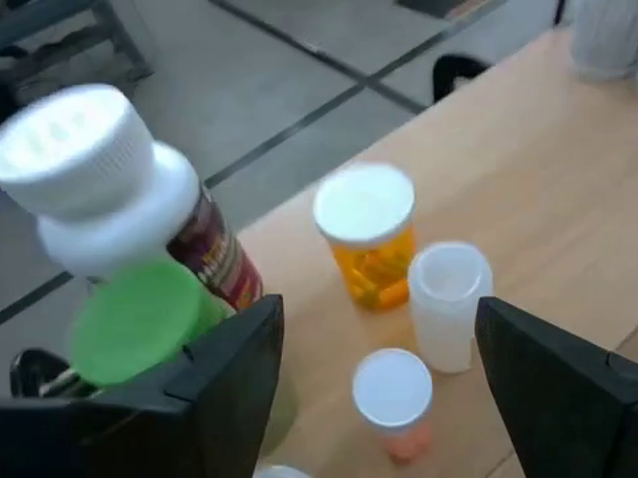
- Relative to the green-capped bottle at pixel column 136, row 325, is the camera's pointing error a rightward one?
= yes
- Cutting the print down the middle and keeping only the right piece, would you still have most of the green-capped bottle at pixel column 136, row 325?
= no
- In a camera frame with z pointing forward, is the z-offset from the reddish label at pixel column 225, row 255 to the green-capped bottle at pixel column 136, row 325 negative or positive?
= negative
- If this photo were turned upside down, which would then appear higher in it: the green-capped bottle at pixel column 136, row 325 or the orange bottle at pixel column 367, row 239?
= the green-capped bottle
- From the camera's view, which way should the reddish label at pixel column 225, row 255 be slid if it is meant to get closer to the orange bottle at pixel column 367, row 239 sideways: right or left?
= right
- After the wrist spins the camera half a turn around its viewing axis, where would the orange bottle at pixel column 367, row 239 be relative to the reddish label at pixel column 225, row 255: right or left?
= left
